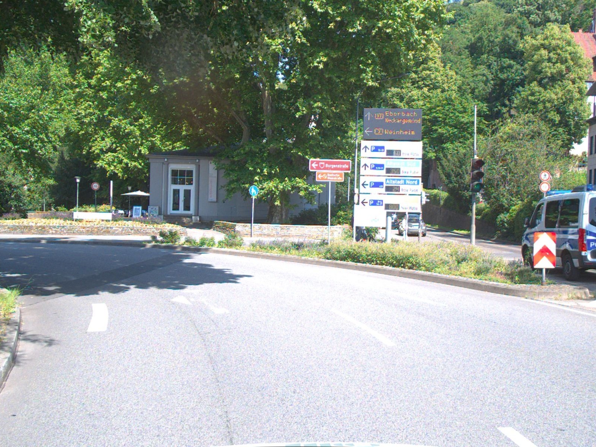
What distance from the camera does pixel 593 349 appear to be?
7322 millimetres

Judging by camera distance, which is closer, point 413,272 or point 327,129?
point 413,272

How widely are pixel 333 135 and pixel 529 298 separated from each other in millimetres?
31896

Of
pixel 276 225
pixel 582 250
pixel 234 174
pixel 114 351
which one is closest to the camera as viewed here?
pixel 114 351

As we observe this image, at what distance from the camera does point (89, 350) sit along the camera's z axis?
23.5ft

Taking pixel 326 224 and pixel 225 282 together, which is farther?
pixel 326 224

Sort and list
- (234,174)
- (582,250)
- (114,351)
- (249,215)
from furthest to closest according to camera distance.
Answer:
(249,215), (234,174), (582,250), (114,351)

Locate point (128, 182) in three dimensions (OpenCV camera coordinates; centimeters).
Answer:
(-2208, -509, 7843)

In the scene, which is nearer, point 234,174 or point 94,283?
point 94,283

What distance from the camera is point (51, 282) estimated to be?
47.4 ft

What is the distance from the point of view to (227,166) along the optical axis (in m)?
41.9

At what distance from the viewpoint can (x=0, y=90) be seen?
43310 mm

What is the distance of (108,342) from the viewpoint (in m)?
7.68

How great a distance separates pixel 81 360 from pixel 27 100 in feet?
140

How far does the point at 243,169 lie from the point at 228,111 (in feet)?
13.2

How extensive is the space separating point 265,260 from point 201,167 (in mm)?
28264

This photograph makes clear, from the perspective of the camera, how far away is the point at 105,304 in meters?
10.9

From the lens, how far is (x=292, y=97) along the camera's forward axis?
41.1 meters

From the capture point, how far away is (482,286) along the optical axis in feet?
45.2

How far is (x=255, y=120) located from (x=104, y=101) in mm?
29842

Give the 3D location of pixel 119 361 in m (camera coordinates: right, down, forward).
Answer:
(-1.96, 1.44, 6.61)

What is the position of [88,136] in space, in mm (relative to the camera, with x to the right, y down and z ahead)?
(-24290, -9644, 69740)

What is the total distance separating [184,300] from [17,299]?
287cm
